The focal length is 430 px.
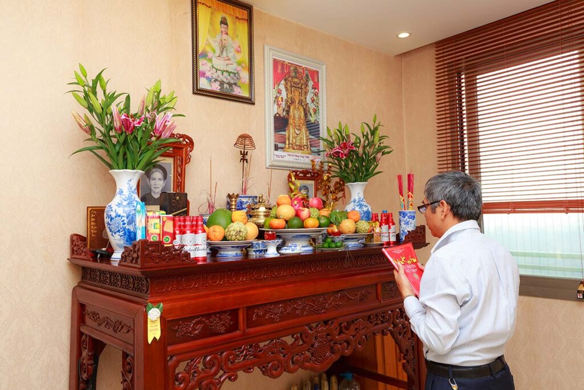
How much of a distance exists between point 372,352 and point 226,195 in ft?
4.99

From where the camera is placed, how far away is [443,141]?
144 inches

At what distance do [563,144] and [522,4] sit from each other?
102 cm

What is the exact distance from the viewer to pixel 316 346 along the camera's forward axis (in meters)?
2.07

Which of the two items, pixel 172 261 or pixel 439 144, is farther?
pixel 439 144

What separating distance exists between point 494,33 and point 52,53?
3.06 m

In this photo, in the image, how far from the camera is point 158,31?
96.2 inches

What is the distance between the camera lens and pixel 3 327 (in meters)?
1.90

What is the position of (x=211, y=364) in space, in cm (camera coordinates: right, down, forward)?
(-32, 67, 172)

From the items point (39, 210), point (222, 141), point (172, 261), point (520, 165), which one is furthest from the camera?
point (520, 165)

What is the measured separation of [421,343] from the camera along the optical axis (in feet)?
8.36

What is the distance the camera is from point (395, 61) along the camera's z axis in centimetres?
393

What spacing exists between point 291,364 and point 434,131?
254 centimetres

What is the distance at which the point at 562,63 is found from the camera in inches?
119

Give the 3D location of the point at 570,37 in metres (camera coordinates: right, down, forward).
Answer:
(1.92, -1.09, 2.99)

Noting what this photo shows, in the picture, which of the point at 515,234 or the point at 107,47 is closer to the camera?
the point at 107,47

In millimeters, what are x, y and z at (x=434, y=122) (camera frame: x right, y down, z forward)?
(1237, -625, 3738)

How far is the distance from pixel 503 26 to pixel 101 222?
3148 millimetres

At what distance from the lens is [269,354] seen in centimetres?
189

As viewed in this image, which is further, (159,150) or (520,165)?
(520,165)

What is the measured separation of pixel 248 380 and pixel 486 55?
3001 millimetres

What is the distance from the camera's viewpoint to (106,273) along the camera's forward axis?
1.86 m

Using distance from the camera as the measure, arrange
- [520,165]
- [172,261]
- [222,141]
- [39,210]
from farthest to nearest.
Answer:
1. [520,165]
2. [222,141]
3. [39,210]
4. [172,261]
